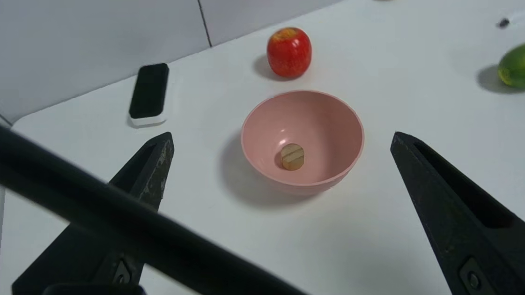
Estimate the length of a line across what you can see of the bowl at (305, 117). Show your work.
Real size ≈ 14.1 cm
Opposite edges: (266, 178), (339, 99)
Size in the image = √((339 − 266)² + (178 − 99)²) = 108 px
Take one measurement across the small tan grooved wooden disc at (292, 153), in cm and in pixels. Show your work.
Real size ≈ 3.8 cm
Opposite edges: (292, 143), (292, 170)
Size in the image = 170 − 143 = 27 px
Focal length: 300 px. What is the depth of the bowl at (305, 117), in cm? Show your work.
Distance from the camera = focal length × real size ÷ size in the image = 300 × 14.1 ÷ 108 = 39.2 cm
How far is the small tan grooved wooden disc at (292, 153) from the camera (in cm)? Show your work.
Distance from the camera = focal length × real size ÷ size in the image = 300 × 3.8 ÷ 27 = 42.2 cm
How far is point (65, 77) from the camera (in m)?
0.537
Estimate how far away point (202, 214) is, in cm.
39.7
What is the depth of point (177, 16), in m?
0.544
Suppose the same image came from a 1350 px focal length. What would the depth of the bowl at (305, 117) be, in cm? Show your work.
Distance from the camera = focal length × real size ÷ size in the image = 1350 × 14.1 ÷ 108 = 176.2 cm
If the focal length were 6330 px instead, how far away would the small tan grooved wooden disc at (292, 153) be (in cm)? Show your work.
Distance from the camera = focal length × real size ÷ size in the image = 6330 × 3.8 ÷ 27 = 890.9 cm
